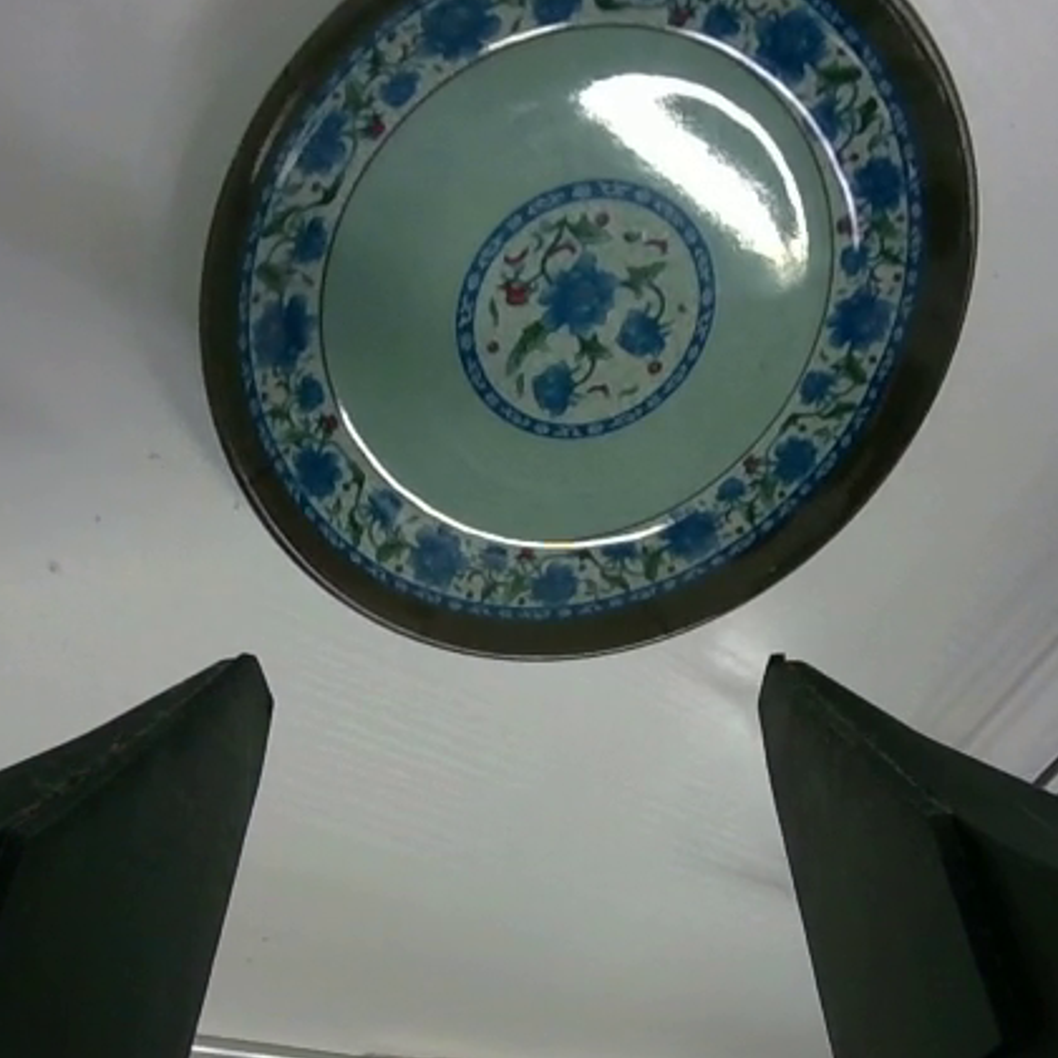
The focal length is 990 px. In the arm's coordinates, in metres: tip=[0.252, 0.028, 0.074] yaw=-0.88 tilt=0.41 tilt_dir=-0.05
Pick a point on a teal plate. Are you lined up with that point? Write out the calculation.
Teal plate: pixel (588, 290)
Spot straight below the gripper: (423, 470)
Error right in the image ≈ 0.035 m
Error up in the image ≈ 0.035 m
Image right, in the arm's axes = (cos(yaw), sin(yaw)) = (cos(-0.88), sin(-0.88)) = (0.637, -0.771)
Image up, in the arm's axes = (-sin(yaw), cos(yaw)) = (0.771, 0.637)
Move = error right × image right + error up × image up = 0.035 × (0.637, -0.771) + 0.035 × (0.771, 0.637) = (0.049, -0.005) m
New position = tip + move = (0.252, 0.028) + (0.049, -0.005) = (0.301, 0.023) m
Distance to move = √(0.049² + (-0.005)²) = 0.049 m
Lined up (within 0.02 m)? 0.049 ≥ 0.02, so no
